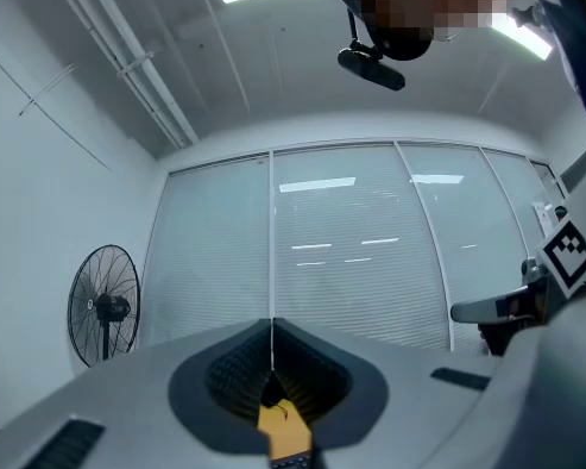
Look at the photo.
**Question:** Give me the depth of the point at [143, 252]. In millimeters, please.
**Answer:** 1142

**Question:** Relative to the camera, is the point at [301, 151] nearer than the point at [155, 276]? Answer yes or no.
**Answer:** no

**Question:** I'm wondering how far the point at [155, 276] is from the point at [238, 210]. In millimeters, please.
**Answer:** 805

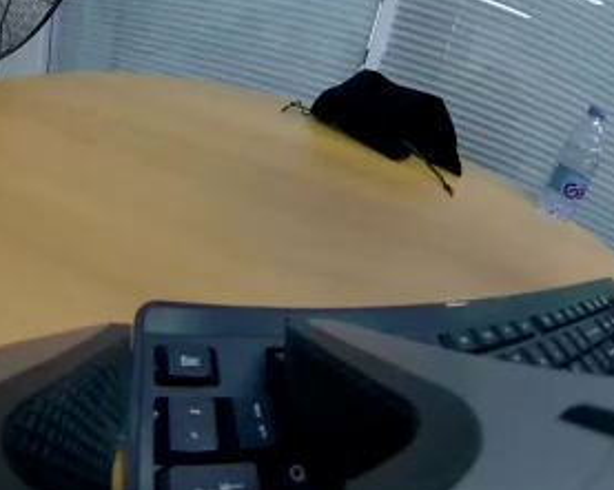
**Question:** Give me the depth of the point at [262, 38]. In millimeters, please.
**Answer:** 723

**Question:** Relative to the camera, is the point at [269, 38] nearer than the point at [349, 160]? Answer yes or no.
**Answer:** no

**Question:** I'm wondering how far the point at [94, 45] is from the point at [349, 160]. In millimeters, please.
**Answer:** 912

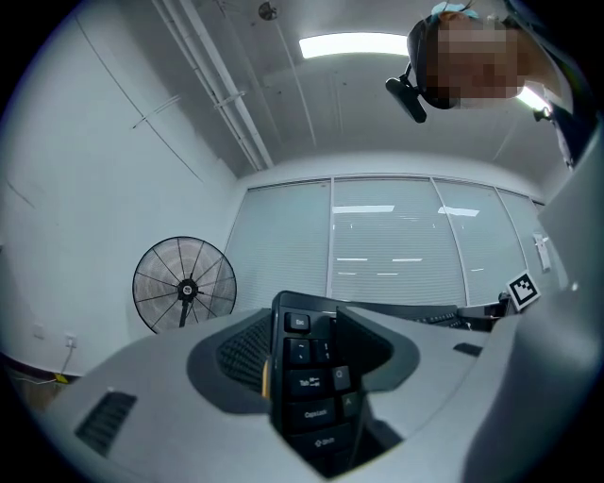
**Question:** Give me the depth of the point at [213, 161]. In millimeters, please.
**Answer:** 1111

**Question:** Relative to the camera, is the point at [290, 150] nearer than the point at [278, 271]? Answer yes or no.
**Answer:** no

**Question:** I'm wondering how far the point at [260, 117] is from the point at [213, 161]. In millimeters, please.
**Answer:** 742

